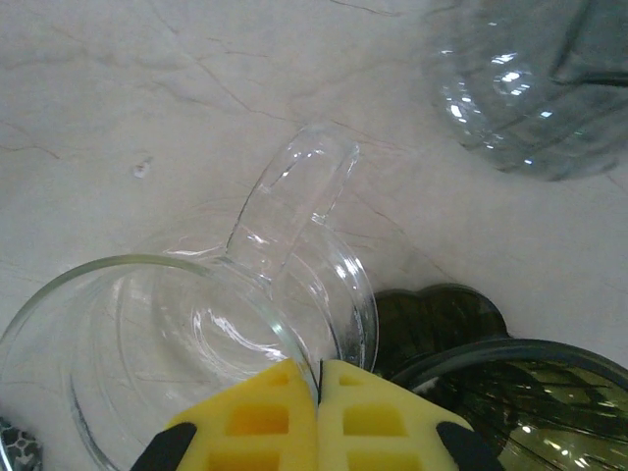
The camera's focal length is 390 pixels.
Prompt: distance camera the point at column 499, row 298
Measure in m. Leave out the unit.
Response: 0.180

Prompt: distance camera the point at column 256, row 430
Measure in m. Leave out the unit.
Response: 0.071

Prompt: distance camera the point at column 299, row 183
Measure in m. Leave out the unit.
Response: 0.172

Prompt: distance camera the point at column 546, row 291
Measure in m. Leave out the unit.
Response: 0.179

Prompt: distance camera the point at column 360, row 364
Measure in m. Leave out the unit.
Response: 0.170

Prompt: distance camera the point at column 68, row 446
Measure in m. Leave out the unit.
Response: 0.189

